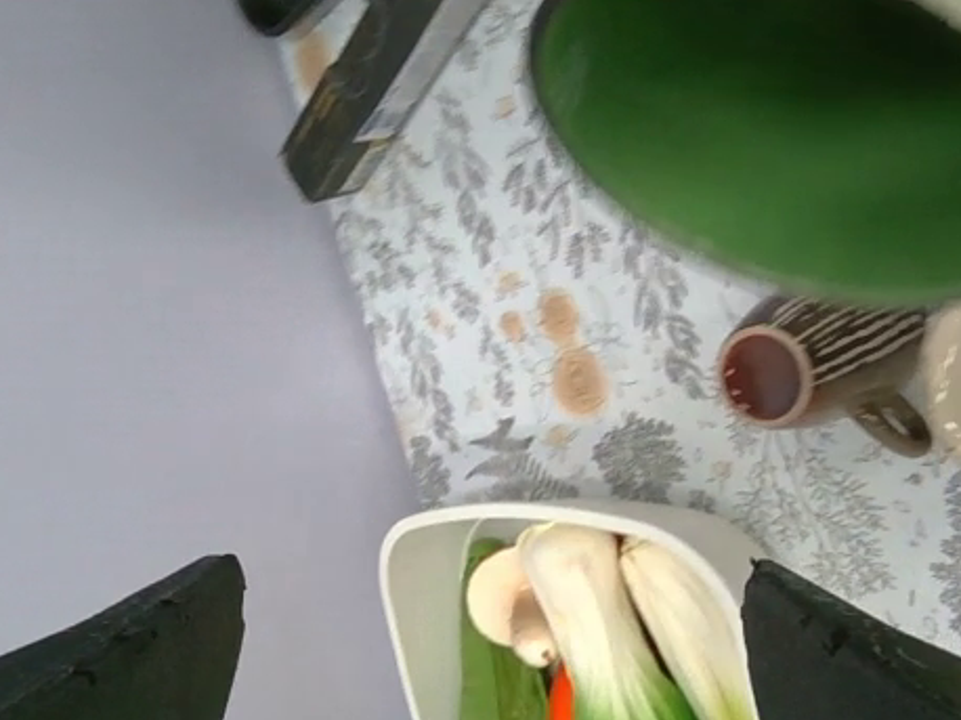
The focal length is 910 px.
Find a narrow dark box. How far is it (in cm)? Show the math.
Position in the image: (349, 93)
Edges: (346, 41), (424, 93)
Span in the image = √((424 - 346)² + (93 - 41)²) = 94 px
True span ≈ 5.2 cm
Depth = focal length × true span / span in the image = 910 × 5.2 / 94 = 50.3 cm
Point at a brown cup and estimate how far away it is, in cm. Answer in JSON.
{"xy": [813, 355], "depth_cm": 34.1}
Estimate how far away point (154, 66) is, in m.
0.57
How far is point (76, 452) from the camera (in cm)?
52.0
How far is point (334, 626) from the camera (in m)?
0.62
